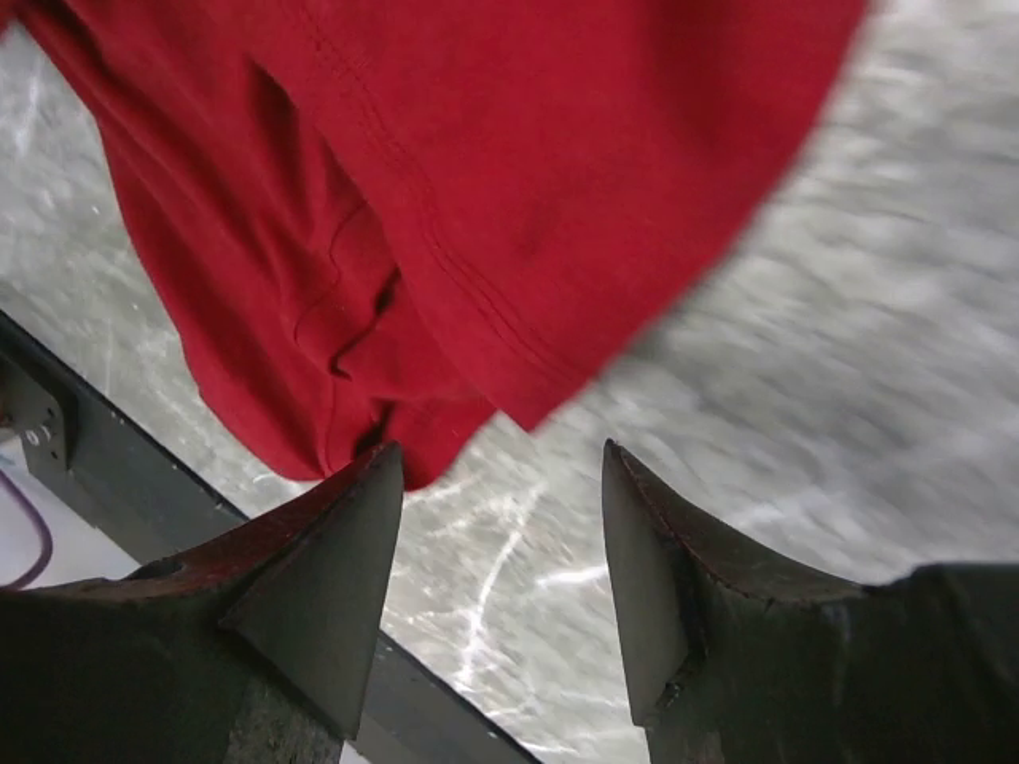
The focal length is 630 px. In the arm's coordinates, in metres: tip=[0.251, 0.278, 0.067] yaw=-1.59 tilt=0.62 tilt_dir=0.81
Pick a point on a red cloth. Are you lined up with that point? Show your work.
Red cloth: at (408, 214)
Going straight down, the gripper lands at: (549, 406)
Offset right in the picture ≈ -0.042 m
Offset up in the picture ≈ 0.048 m
Picture right, in the arm's axes = (cos(yaw), sin(yaw)) = (cos(-1.59), sin(-1.59)) = (-0.019, -1.000)
Picture up, in the arm's axes = (-sin(yaw), cos(yaw)) = (1.000, -0.019)
Move = offset right × picture right + offset up × picture up = -0.042 × (-0.019, -1.000) + 0.048 × (1.000, -0.019) = (0.049, 0.041) m
Goal = tip + move = (0.251, 0.278) + (0.049, 0.041) = (0.300, 0.319) m
Length of the move = √(0.049² + 0.041²) = 0.064 m
Lined up (within 0.02 m)? 0.064 ≥ 0.02, so no
